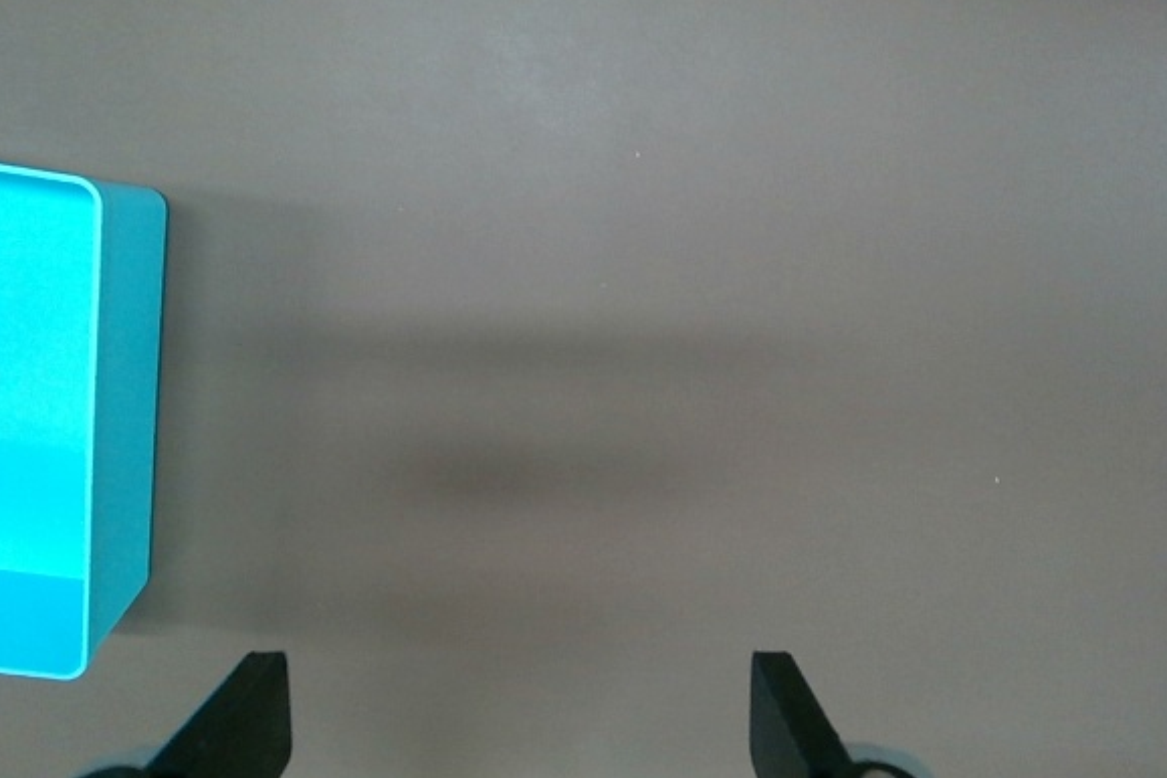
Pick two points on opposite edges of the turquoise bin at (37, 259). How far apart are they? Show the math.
Actual span ≈ 33.3 cm
Edge pixels: (19, 674), (43, 173)
Apparent span = √((43 - 19)² + (674 - 173)²) = 502 px
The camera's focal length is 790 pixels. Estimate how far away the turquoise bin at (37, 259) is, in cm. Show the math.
Distance = focal length · actual span / apparent span = 790 · 33.3 / 502 = 52.4 cm
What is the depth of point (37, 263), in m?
0.54
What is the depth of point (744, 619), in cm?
62.3
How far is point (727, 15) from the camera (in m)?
0.52
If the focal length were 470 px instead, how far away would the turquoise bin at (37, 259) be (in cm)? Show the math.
Distance = focal length · actual span / apparent span = 470 · 33.3 / 502 = 31.2 cm
